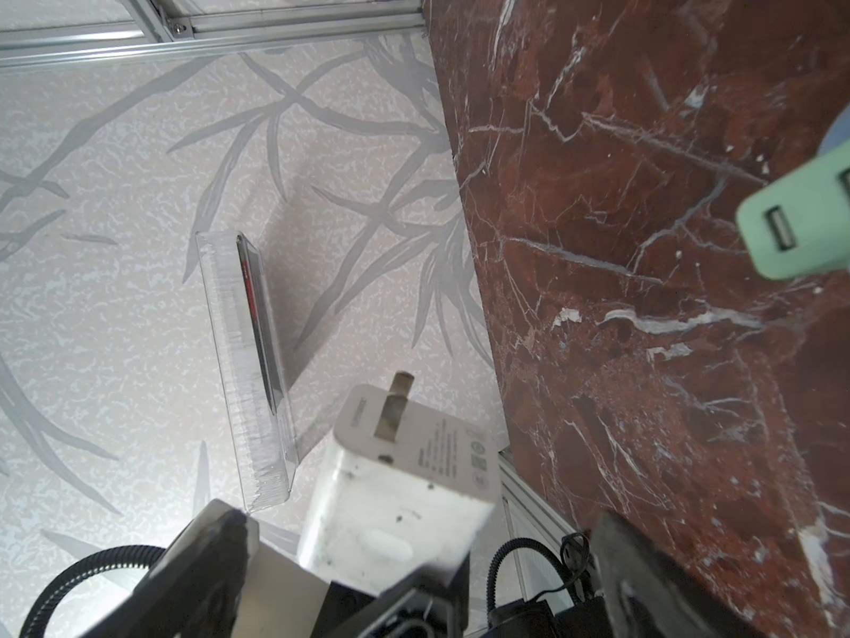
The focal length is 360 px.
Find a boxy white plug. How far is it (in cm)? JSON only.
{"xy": [406, 497], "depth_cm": 10.3}
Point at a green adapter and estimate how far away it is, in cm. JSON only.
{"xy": [802, 229], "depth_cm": 10.1}
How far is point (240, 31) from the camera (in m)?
0.56
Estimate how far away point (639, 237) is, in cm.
24.7
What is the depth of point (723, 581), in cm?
23.8
